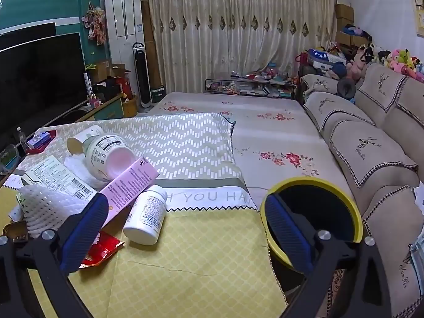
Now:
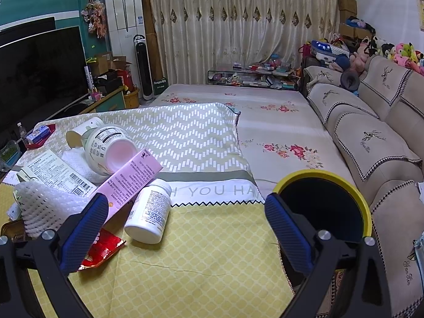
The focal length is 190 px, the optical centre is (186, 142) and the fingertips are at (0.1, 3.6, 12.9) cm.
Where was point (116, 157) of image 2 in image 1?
[116, 164]
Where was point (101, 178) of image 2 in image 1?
[101, 183]
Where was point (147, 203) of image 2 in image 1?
[144, 207]
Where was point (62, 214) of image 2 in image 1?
[64, 216]
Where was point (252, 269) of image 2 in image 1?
[242, 270]
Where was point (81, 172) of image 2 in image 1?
[82, 177]
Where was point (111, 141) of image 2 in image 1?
[111, 148]
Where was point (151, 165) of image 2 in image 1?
[149, 172]
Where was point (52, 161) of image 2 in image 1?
[54, 167]
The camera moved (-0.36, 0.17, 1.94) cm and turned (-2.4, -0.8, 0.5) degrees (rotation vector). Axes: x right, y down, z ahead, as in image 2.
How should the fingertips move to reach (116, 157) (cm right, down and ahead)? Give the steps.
Match in image 1: (116, 164)
Lens distortion: small
With the camera's turn undone = (116, 164) rotated by (2.4, 0.8, -0.5) degrees = (119, 156)
Parallax in x = 119 - 116 = 3 px, too small to triangulate
Estimated depth ≈ 27.1 cm
Right of the camera ≈ -10.5 cm
Down from the camera ≈ 2.2 cm
From the fingertips = (right, down, depth) - fingertips = (-10.5, 2.2, 27.1) - (0.1, 3.6, 12.9) = (-10.6, -1.4, 14.2) cm
Is that point where the fingertips would close? no
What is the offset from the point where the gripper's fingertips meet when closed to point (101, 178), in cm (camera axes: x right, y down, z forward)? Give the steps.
Match in image 1: (101, 183)
Lens distortion: too large to triangulate
Estimated depth ≈ 30.9 cm
Right of the camera ≈ -15.2 cm
Down from the camera ≈ 6.3 cm
From the fingertips = (right, down, depth) - fingertips = (-15.2, 6.3, 30.9) - (0.1, 3.6, 12.9) = (-15.3, 2.7, 18.0) cm
Is that point where the fingertips would close? no
